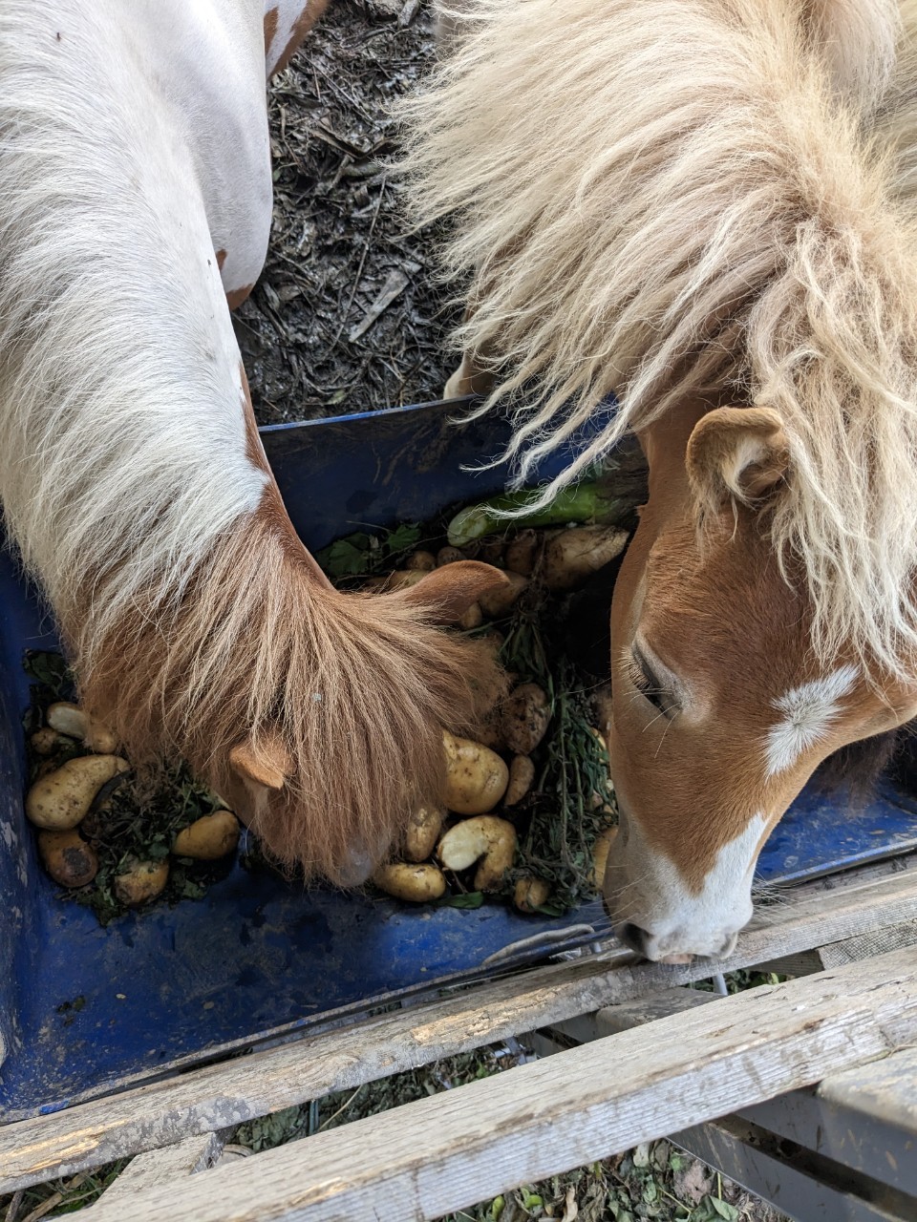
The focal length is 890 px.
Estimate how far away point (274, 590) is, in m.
0.532
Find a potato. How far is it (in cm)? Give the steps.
Pixel: (70, 790)
Edge pixels: (30, 819), (117, 756)
Apparent span = √((117 − 30)² + (819 − 756)²) = 107 px
Actual span ≈ 9.5 cm
Depth = focal length × actual span ÷ apparent span = 890 × 9.5 ÷ 107 = 79.0 cm
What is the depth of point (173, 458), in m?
0.513
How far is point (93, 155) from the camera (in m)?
0.502
